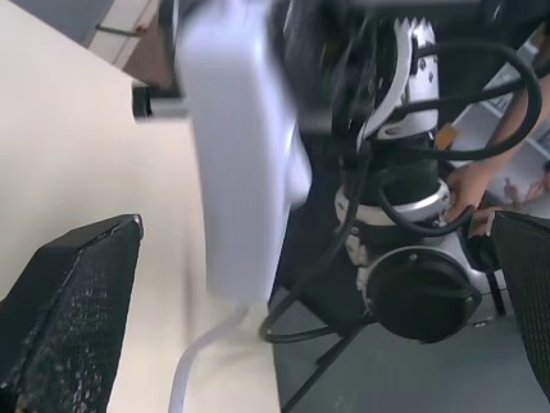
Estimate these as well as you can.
From the switch at x=237, y=167, how far is point x=541, y=275, in centimetres? Answer in a sentence.
The segment joining the switch at x=237, y=167 and point x=541, y=275 has a length of 5.4 centimeters.
Quick one: depth of the switch at x=237, y=167, in centimetres? Answer in a sentence.
The camera depth at the switch at x=237, y=167 is 7.0 centimeters.
How far are point x=154, y=116 and point x=291, y=141 from each other, in centimetres? Answer in a sentence.
The straight-line distance between point x=154, y=116 and point x=291, y=141 is 9.9 centimeters.
What's farther from the viewpoint: point x=364, y=239 or point x=291, y=141? Answer in a sentence.
In this photo, of point x=364, y=239 and point x=291, y=141, the more distant one is point x=364, y=239.
How far back from the lens is point x=66, y=289, in centimetres? Answer in a sentence.
The camera sees point x=66, y=289 at a depth of 6.8 centimeters.
Say which is nearer to the lens: point x=391, y=320 or point x=541, y=275. Answer in a sentence.
Of point x=391, y=320 and point x=541, y=275, the camera is closer to point x=541, y=275.
what is distance between point x=364, y=239 and point x=232, y=84
(in centimetres) Answer in a sentence.
The Euclidean distance from point x=364, y=239 to point x=232, y=84 measures 26.8 centimeters.
